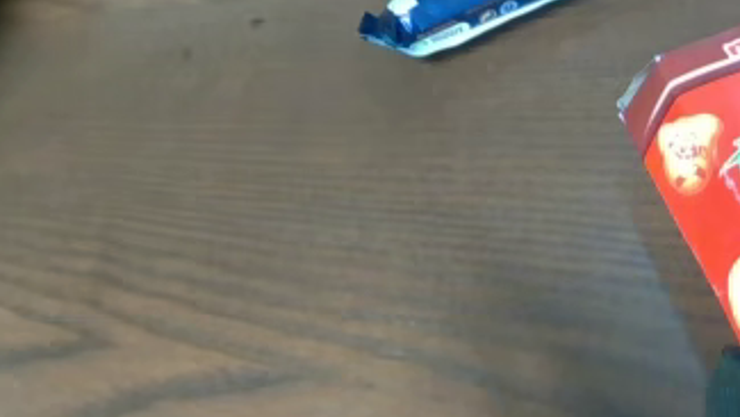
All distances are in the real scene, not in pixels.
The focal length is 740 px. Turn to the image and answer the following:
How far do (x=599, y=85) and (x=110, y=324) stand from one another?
0.202 metres

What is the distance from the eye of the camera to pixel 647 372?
0.210m

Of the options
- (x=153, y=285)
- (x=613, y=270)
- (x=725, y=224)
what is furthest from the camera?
(x=153, y=285)

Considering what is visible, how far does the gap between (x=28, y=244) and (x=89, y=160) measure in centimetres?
4.6

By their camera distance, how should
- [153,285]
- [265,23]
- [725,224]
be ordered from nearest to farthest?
1. [725,224]
2. [153,285]
3. [265,23]

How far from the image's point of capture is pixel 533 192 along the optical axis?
0.251m

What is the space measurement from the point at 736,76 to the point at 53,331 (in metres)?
0.254

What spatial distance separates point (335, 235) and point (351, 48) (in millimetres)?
93

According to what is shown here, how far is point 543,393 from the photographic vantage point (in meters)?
0.216

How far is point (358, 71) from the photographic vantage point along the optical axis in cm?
30.9

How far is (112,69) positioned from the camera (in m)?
0.370

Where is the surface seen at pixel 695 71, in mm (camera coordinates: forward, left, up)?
(206, -90, 38)

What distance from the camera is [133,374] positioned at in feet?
0.873

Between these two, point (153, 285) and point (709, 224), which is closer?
point (709, 224)

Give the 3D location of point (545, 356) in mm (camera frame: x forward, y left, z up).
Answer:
(221, -50, -42)

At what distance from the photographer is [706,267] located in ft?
0.642

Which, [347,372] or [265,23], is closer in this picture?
[347,372]

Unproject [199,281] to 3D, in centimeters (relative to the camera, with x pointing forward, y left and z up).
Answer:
(27.8, 6.4, -2.7)

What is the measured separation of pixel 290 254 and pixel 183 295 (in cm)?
4.4

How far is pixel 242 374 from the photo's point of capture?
0.252m

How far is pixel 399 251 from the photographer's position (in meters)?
0.256

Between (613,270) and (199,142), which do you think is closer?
(613,270)

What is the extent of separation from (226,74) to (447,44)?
110 millimetres
